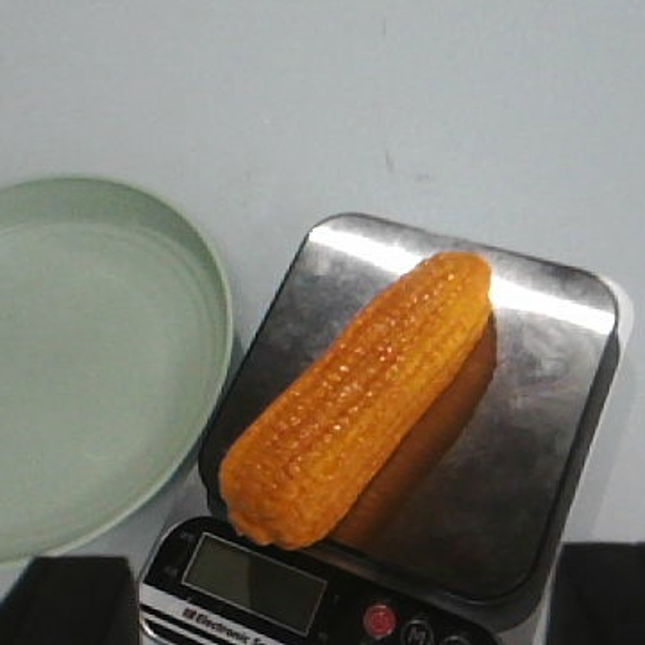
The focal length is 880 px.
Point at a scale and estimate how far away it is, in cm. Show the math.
Position in the image: (393, 626)
Endpoints: (228, 391), (558, 541)
Size in pixels = √((558 − 228)² + (541 − 391)²) = 362 px
Physical size ≈ 13.9 cm
Depth = focal length × physical size / size in pixels = 880 × 13.9 / 362 = 33.8 cm
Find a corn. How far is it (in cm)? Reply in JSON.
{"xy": [299, 467], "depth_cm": 29.5}
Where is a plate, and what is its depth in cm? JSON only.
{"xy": [25, 372], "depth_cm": 41.3}
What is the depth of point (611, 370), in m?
0.338
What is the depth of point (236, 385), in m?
0.356
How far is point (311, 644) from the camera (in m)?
0.322
